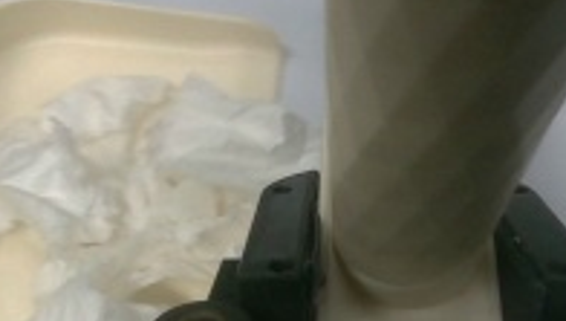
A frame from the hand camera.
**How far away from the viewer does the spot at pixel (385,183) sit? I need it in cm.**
Somewhere near 6.5 cm.

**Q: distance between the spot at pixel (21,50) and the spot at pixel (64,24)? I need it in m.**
Best guess: 0.016 m.

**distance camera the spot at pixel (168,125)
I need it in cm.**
Maybe 18.7 cm.

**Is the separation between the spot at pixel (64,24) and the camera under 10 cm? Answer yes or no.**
No

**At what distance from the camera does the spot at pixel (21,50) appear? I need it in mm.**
The camera is 215 mm from the spot at pixel (21,50).

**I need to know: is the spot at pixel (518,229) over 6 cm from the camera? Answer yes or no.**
Yes

